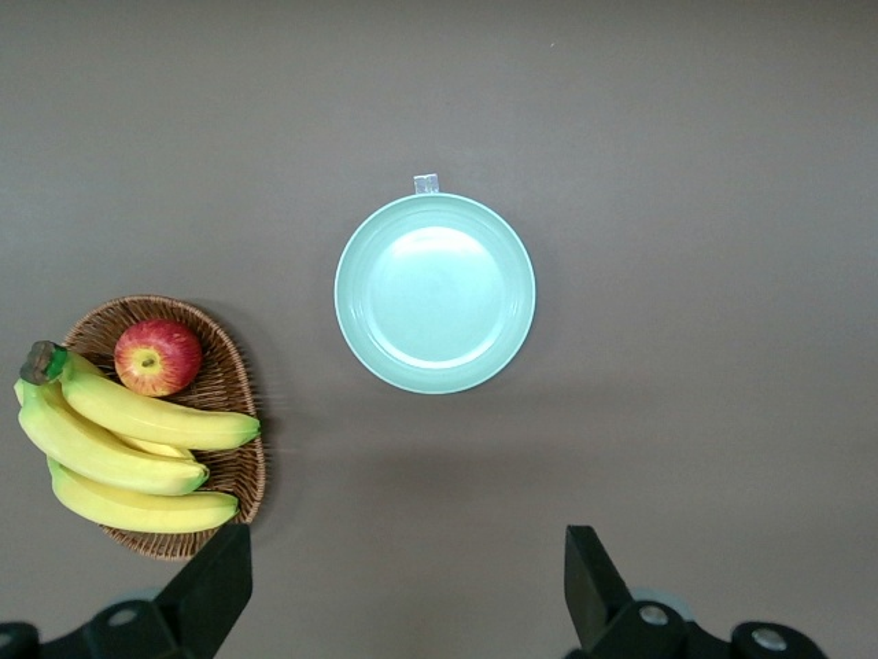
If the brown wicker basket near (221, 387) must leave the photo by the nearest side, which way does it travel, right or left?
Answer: Left
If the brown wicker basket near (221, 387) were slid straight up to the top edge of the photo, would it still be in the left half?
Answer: Yes
